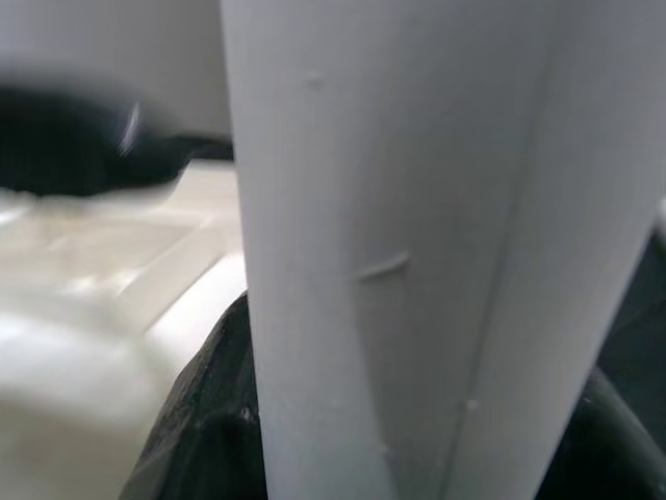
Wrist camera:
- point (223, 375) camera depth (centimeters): 6
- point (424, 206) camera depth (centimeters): 5
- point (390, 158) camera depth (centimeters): 5
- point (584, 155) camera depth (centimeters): 5
